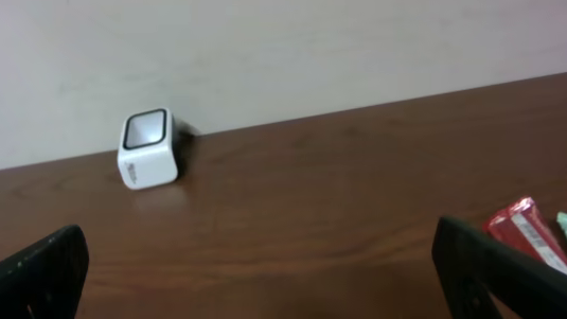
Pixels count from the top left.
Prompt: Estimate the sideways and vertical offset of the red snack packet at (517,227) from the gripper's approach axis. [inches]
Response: 9 inches right, 5 inches down

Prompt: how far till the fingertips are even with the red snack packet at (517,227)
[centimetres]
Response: Around 17 centimetres

